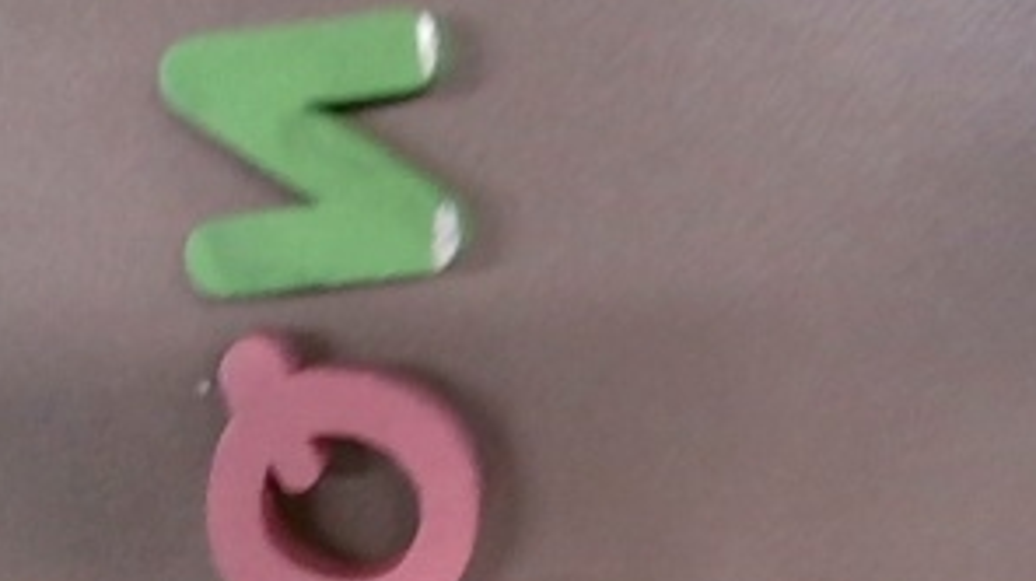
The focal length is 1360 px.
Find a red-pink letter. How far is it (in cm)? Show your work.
Location: (288, 407)
Edges: (212, 480), (477, 509)
Size in pixels = sqrt((477 - 212)^2 + (509 - 480)^2) = 267 px
Real size ≈ 3.1 cm
Depth = focal length * real size / size in pixels = 1360 * 3.1 / 267 = 15.8 cm
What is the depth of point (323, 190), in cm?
15.1
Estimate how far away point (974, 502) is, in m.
0.16
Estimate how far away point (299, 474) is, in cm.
15.6
